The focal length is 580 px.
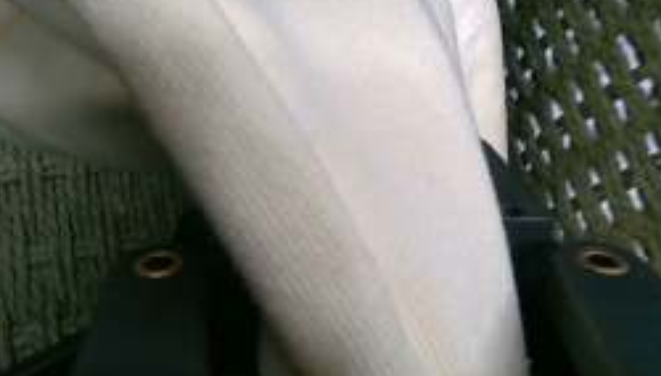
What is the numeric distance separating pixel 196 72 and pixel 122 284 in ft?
0.102

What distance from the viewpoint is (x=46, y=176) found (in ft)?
0.570

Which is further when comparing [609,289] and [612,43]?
[612,43]

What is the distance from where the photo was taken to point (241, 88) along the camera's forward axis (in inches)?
2.52

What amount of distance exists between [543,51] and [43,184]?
0.164 meters

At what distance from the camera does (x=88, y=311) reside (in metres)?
0.163

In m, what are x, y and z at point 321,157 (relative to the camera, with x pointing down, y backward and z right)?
(-0.004, -0.068, -0.001)

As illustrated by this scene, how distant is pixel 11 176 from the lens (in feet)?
0.559

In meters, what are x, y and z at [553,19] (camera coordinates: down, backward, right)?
(-0.054, -0.187, 0.071)

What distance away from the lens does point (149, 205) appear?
0.180m

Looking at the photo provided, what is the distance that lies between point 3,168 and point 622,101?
184 mm

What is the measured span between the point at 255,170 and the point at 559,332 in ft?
0.147

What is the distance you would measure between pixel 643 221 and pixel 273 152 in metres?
0.137

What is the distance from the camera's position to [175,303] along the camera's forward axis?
7.2 centimetres

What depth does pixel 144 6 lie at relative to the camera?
0.062 m

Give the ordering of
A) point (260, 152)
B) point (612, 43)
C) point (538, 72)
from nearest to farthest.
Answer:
point (260, 152), point (612, 43), point (538, 72)

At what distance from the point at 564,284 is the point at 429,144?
0.025 meters

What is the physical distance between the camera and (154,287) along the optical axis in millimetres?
75

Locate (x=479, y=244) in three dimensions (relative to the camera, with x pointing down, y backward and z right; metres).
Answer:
(0.008, -0.076, 0.020)

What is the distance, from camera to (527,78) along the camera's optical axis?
20.1 centimetres

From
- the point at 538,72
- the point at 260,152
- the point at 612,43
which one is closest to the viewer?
the point at 260,152

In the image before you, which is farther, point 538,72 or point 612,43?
point 538,72
